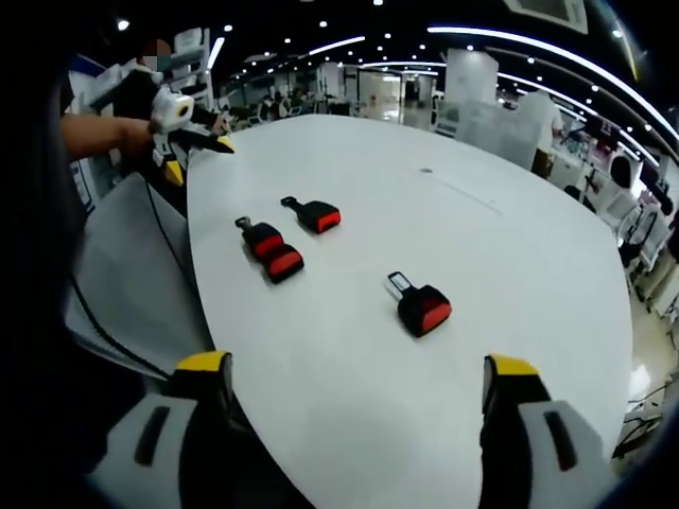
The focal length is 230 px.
i need the depth for the spot at [499, 95]
In inches, please. 104.7
Tell me how far into the scene the spot at [362, 74] sits, measured from the camera. In inches, please. 158.1
Quick one: depth of the spot at [393, 164], in inches? 23.8
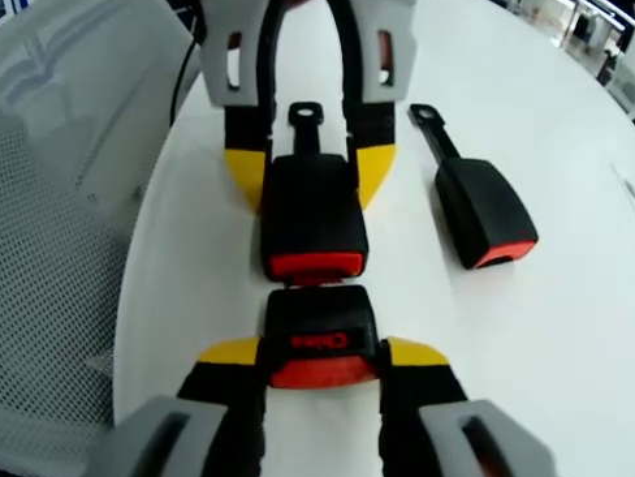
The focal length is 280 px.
i need the depth for the spot at [164, 244]
In inches, please. 6.0
Tell me how far into the scene the spot at [381, 344] sits, measured from the camera. In inches, please. 4.4
Quick one: depth of the spot at [472, 382], in inches? 4.7
